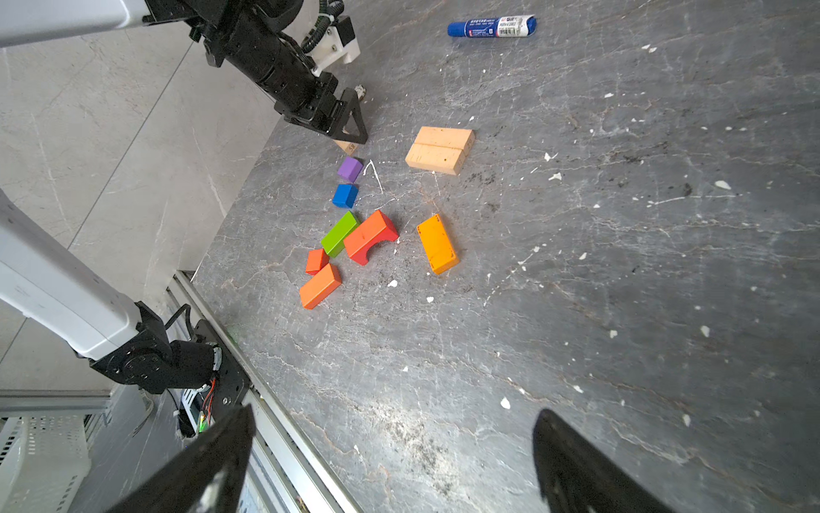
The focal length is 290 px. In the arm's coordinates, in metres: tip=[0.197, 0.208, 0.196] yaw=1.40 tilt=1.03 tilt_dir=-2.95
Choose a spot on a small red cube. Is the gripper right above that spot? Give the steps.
Small red cube: pixel (317, 257)
Going straight down, the gripper lands at: (502, 412)
Gap right in the image ≈ -0.217 m
Gap up in the image ≈ 0.182 m
Image right, in the arm's axes = (cos(yaw), sin(yaw)) = (cos(1.40), sin(1.40)) = (0.170, 0.985)
Image up, in the arm's axes = (-sin(yaw), cos(yaw)) = (-0.985, 0.170)
Move = gap right × image right + gap up × image up = -0.217 × (0.170, 0.985) + 0.182 × (-0.985, 0.170) = (-0.216, -0.183) m
Goal = tip + move = (0.197, 0.208) + (-0.216, -0.183) = (-0.019, 0.025) m
Length of the move = √((-0.216)² + (-0.183)²) = 0.283 m
Lined up (within 0.02 m)? 0.283 ≥ 0.02, so no
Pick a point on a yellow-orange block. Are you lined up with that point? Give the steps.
Yellow-orange block: pixel (437, 244)
Going straight down, the gripper lands at: (502, 412)
Gap right in the image ≈ -0.039 m
Gap up in the image ≈ 0.150 m
Image right, in the arm's axes = (cos(yaw), sin(yaw)) = (cos(1.40), sin(1.40)) = (0.170, 0.985)
Image up, in the arm's axes = (-sin(yaw), cos(yaw)) = (-0.985, 0.170)
Move = gap right × image right + gap up × image up = -0.039 × (0.170, 0.985) + 0.150 × (-0.985, 0.170) = (-0.154, -0.013) m
Goal = tip + move = (0.197, 0.208) + (-0.154, -0.013) = (0.043, 0.195) m
Length of the move = √((-0.154)² + (-0.013)²) = 0.155 m
Lined up (within 0.02 m)? 0.155 ≥ 0.02, so no
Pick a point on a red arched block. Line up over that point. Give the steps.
Red arched block: pixel (377, 230)
Going straight down, the gripper lands at: (502, 412)
Gap right in the image ≈ -0.107 m
Gap up in the image ≈ 0.180 m
Image right, in the arm's axes = (cos(yaw), sin(yaw)) = (cos(1.40), sin(1.40)) = (0.170, 0.985)
Image up, in the arm's axes = (-sin(yaw), cos(yaw)) = (-0.985, 0.170)
Move = gap right × image right + gap up × image up = -0.107 × (0.170, 0.985) + 0.180 × (-0.985, 0.170) = (-0.195, -0.075) m
Goal = tip + move = (0.197, 0.208) + (-0.195, -0.075) = (0.002, 0.133) m
Length of the move = √((-0.195)² + (-0.075)²) = 0.209 m
Lined up before the move (within 0.02 m)? 0.209 ≥ 0.02, so no
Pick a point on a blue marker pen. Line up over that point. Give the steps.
Blue marker pen: pixel (511, 25)
Going straight down, the gripper lands at: (502, 412)
Gap right in the image ≈ 0.085 m
Gap up in the image ≈ 0.397 m
Image right, in the arm's axes = (cos(yaw), sin(yaw)) = (cos(1.40), sin(1.40)) = (0.170, 0.985)
Image up, in the arm's axes = (-sin(yaw), cos(yaw)) = (-0.985, 0.170)
Move = gap right × image right + gap up × image up = 0.085 × (0.170, 0.985) + 0.397 × (-0.985, 0.170) = (-0.377, 0.151) m
Goal = tip + move = (0.197, 0.208) + (-0.377, 0.151) = (-0.180, 0.359) m
Length of the move = √((-0.377)² + 0.151²) = 0.406 m
Lined up before the move (within 0.02 m)? 0.406 ≥ 0.02, so no
